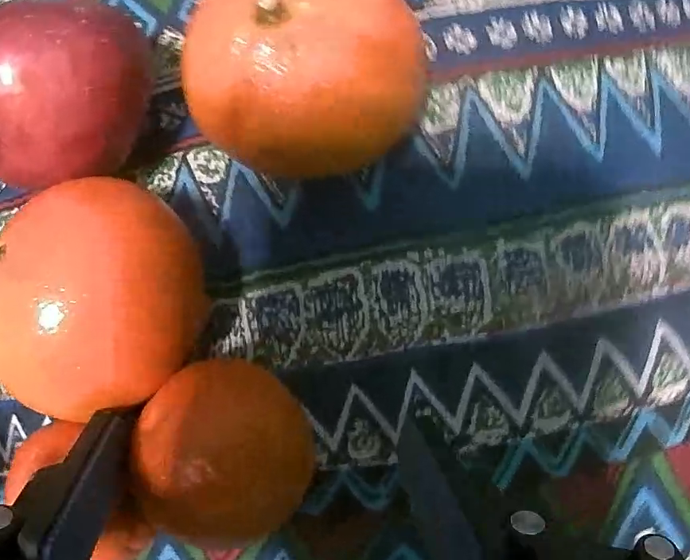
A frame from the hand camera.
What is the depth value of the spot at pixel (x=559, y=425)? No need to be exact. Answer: 12 cm.
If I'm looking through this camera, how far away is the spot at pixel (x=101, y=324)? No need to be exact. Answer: 9 cm.
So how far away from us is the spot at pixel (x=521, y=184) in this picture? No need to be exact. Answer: 13 cm.
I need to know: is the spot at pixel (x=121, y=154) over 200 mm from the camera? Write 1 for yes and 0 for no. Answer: 0
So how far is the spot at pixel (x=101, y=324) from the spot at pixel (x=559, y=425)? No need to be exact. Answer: 12 cm.
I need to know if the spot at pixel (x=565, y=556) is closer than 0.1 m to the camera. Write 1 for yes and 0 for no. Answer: 1
